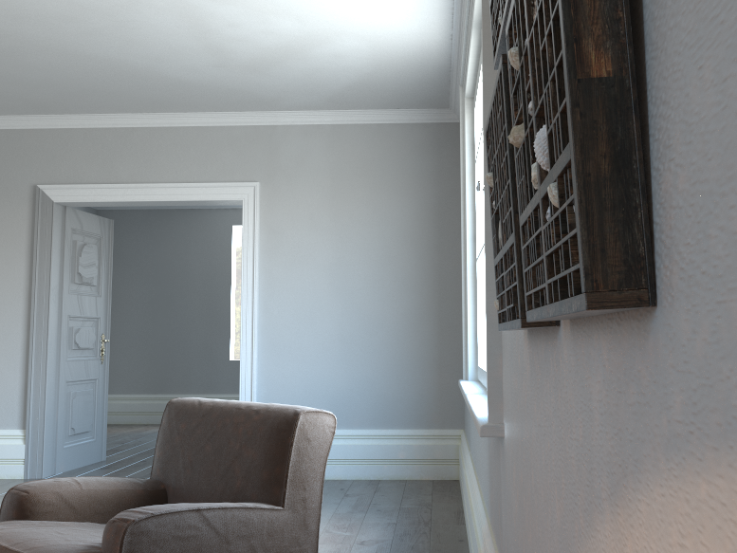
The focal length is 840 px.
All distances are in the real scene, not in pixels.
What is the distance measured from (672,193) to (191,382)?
33.5 feet

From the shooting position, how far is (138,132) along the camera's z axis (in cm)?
654

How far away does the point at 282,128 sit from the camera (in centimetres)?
645

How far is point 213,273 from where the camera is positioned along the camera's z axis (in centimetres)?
1053

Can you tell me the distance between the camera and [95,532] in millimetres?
2640

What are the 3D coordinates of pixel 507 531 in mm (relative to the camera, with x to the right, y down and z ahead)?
(369, 674, 2235)

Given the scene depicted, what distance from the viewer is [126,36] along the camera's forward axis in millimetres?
4825

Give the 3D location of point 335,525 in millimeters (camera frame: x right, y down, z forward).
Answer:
(-179, 1360, 4654)

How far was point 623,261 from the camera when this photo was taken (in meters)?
0.67

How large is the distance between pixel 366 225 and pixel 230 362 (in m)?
4.65

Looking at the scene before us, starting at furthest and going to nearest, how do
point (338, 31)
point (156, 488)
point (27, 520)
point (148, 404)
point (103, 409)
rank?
1. point (148, 404)
2. point (103, 409)
3. point (338, 31)
4. point (156, 488)
5. point (27, 520)

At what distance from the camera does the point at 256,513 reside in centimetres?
256

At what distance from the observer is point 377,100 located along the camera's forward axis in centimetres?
606

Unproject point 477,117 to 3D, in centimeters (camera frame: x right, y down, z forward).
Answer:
(63, -92, 481)

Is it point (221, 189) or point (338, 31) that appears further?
point (221, 189)

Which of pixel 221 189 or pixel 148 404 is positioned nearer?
pixel 221 189

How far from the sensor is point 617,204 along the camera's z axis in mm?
679

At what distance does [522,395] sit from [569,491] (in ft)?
2.14

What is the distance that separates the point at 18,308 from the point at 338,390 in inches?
99.0

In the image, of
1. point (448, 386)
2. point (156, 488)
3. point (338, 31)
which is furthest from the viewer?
point (448, 386)

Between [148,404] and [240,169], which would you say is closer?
[240,169]

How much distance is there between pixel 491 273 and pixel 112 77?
4.00m

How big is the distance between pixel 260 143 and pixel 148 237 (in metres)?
4.62
